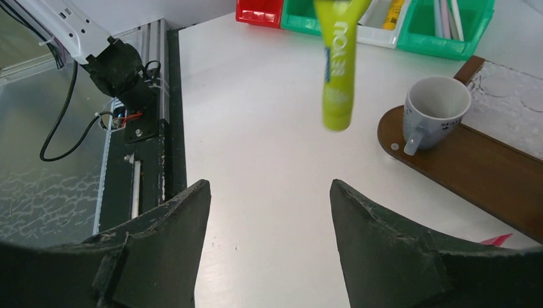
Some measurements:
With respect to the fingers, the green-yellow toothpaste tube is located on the right.
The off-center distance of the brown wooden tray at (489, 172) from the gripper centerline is 0.285 m to the right.
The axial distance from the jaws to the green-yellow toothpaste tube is 0.119 m.
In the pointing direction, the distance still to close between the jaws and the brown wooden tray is 0.124 m.
